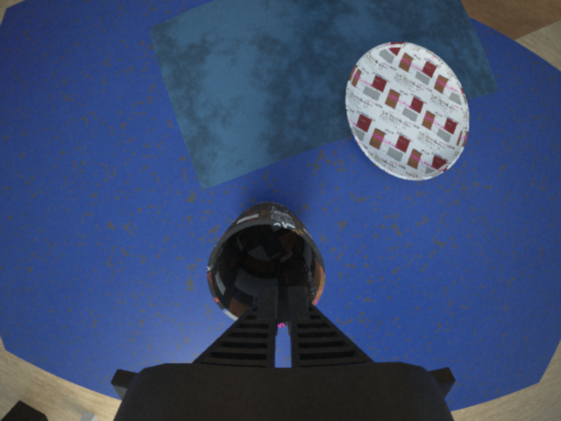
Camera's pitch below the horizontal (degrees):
81
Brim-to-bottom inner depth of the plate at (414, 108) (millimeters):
16
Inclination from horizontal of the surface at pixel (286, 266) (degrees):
86
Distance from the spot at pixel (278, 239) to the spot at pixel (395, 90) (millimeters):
251
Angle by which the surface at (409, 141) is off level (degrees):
0
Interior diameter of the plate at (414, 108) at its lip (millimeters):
181
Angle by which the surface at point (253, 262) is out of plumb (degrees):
5
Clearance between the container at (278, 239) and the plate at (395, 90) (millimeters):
114
